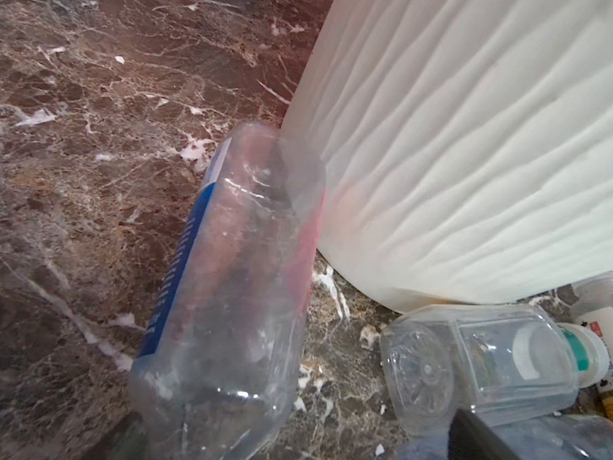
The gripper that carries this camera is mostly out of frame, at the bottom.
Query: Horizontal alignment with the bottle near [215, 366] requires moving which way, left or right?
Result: left
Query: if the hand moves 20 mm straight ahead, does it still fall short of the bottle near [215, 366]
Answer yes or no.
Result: Yes
